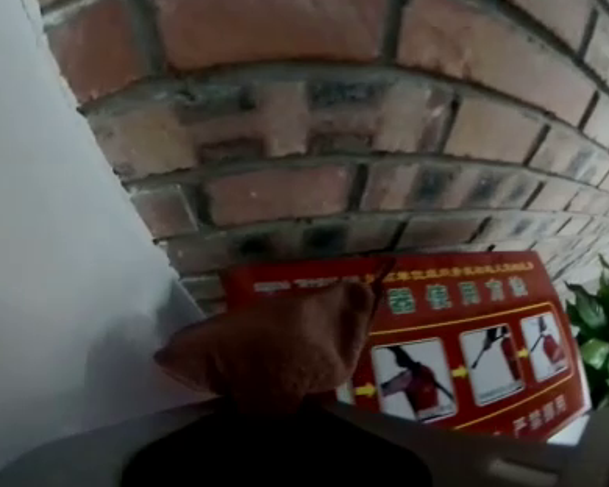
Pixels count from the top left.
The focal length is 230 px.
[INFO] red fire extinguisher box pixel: (459, 344)
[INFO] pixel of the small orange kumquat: Not in the image
